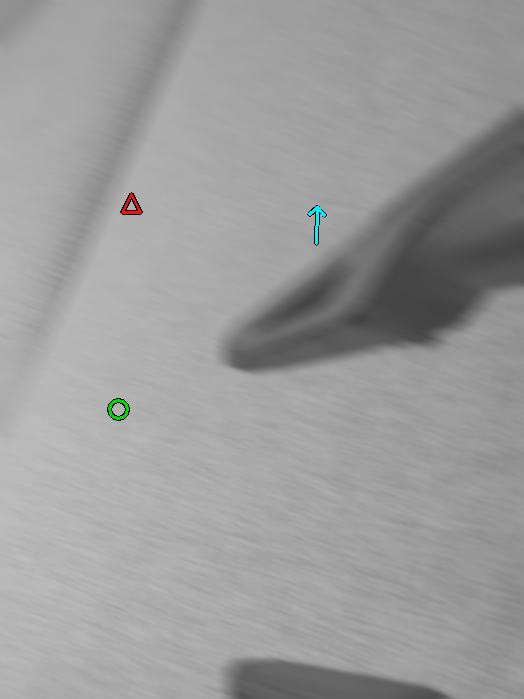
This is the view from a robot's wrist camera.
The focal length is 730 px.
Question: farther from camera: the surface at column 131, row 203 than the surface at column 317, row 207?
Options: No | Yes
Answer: Yes

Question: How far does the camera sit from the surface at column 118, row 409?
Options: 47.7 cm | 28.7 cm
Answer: 28.7 cm

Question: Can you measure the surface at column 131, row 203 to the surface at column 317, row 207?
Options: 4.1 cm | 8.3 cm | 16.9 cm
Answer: 16.9 cm

